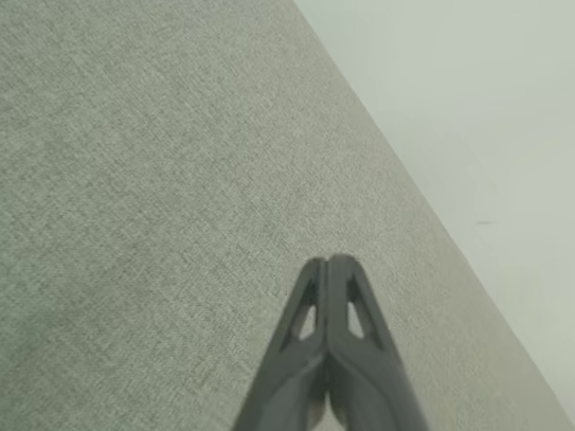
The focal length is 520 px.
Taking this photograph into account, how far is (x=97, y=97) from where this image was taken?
21.3 centimetres

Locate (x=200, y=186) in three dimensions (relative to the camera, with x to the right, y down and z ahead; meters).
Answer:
(-0.039, -0.013, 0.234)

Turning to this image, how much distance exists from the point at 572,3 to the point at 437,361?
1.350 ft

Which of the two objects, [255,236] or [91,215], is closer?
[91,215]

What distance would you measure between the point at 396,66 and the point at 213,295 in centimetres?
45.8

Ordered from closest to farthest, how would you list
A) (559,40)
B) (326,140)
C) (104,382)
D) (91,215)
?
1. (104,382)
2. (91,215)
3. (326,140)
4. (559,40)

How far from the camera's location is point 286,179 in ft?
0.982

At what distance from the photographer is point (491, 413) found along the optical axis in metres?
0.379

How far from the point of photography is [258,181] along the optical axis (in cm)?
27.4

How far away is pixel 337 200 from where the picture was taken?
0.341 metres

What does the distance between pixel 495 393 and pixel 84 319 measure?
35.3 centimetres

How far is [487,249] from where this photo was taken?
0.664 m

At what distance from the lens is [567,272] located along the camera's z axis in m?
0.650

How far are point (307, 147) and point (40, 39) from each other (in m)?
0.178

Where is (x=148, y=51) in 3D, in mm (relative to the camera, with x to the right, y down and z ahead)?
(-66, -79, 257)

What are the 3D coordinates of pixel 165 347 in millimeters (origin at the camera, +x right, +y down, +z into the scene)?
(-44, 47, 183)

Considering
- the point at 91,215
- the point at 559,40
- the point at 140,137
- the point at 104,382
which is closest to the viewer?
the point at 104,382

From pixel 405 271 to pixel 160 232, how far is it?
0.738ft

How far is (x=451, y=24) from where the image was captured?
556 millimetres

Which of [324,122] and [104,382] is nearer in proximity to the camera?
[104,382]

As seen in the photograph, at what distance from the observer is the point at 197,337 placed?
194 millimetres

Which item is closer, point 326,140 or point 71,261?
point 71,261
